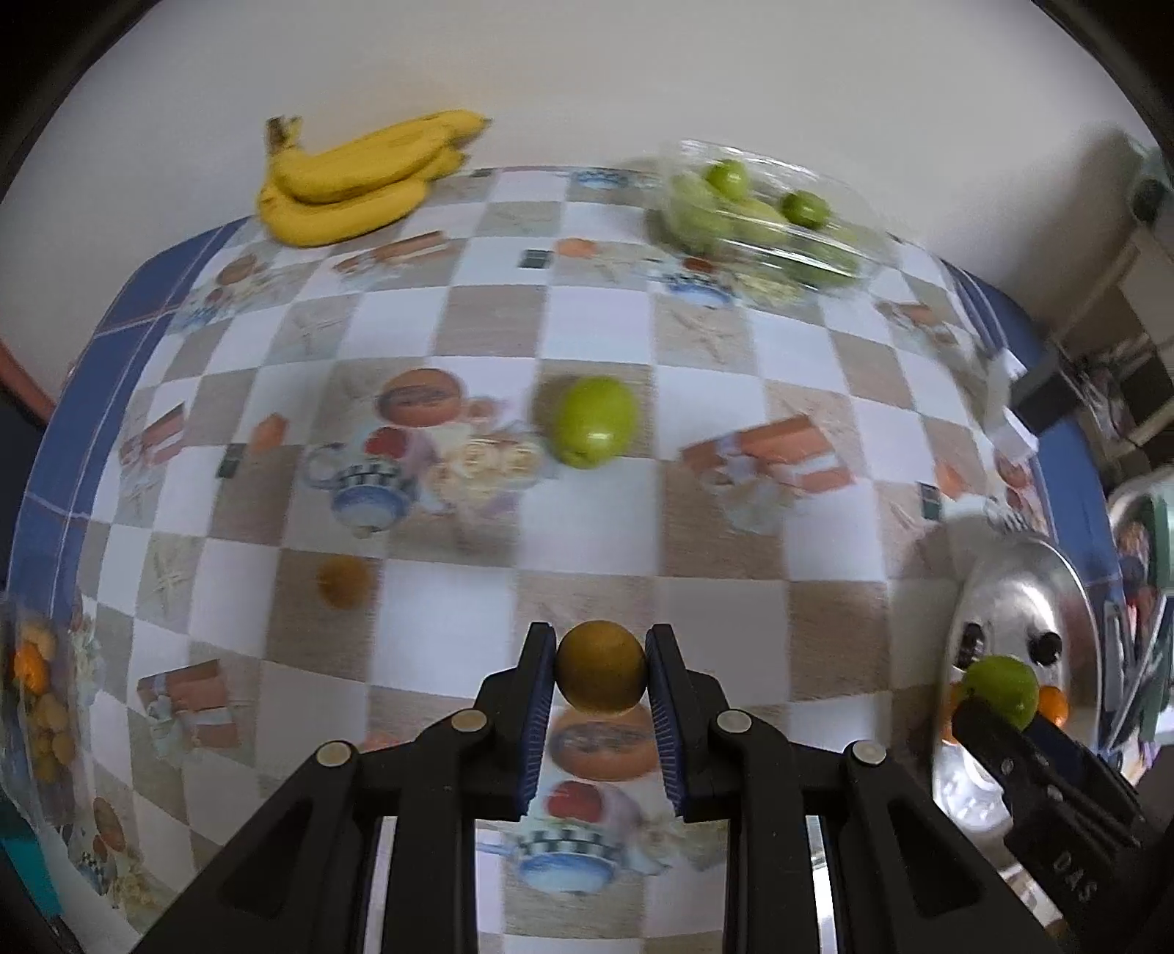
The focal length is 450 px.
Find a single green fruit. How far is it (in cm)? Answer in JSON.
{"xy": [593, 420], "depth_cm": 19.9}
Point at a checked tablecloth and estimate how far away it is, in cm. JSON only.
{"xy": [470, 309], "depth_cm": 25.9}
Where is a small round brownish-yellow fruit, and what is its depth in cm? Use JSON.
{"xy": [600, 666], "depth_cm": 10.3}
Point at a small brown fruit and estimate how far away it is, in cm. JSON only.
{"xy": [343, 580], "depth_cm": 19.8}
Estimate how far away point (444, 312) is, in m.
0.26
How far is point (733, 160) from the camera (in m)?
0.28
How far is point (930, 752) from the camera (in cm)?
17.9
